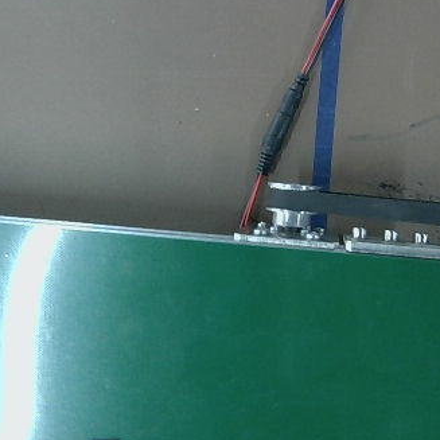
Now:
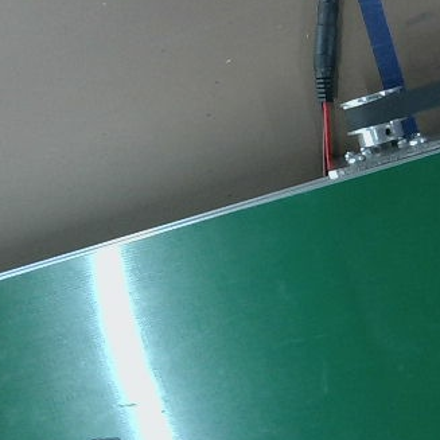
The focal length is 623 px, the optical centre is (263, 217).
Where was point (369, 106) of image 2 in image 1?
[290, 193]
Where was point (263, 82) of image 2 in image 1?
[218, 137]
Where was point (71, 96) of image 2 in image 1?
[55, 84]
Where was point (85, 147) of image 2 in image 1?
[49, 130]
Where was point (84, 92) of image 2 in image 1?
[67, 85]
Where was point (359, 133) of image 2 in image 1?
[275, 212]
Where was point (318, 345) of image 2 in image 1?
[173, 369]
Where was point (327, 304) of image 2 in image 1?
[193, 339]
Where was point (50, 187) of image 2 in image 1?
[5, 152]
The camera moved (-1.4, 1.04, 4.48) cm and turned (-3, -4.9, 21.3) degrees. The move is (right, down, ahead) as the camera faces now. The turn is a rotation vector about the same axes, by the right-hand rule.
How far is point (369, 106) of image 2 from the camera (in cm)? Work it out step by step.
Same point in image 1: (290, 193)
Lens distortion: small
Corrected for the turn = (290, 193) rotated by (3, 4.9, -21.3) degrees = (326, 143)
Shift in x = 326 - 369 = -43 px
Pixels from centre = 326 - 263 = 63 px
Depth = (focal length * move right - pixels from centre * move ahead) / shift = (623 * (-1.4) - 63 * 4.48) / (-43) = (-872.2 - 282.24) / (-43) = -1154.44 / (-43) = 26.8 cm
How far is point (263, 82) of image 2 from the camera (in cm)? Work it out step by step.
Same point in image 1: (218, 137)
Lens distortion: small
Corrected for the turn = (218, 137) rotated by (3, 4.9, -21.3) degrees = (238, 117)
Shift in y = 117 - 82 = 35 px
Pixels from centre = 117 - 217 = -100 px
Depth = (focal length * move down - pixels from centre * move ahead) / shift = (623 * 1.04 - (-100) * 4.48) / 35 = (647.92 - (-448)) / 35 = 1095.92 / 35 = 31.3 cm
